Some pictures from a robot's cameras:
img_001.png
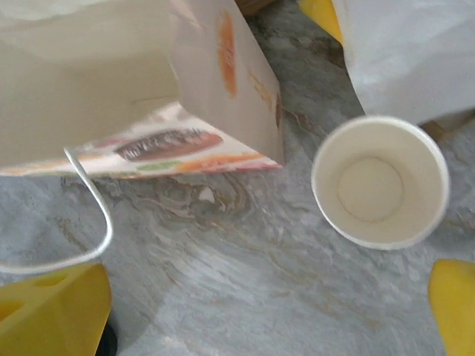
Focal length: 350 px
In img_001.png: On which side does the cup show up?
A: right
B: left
A
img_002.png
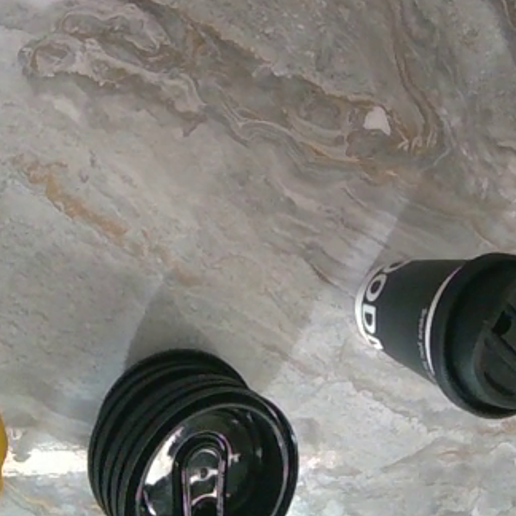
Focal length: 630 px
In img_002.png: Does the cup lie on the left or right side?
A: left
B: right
B
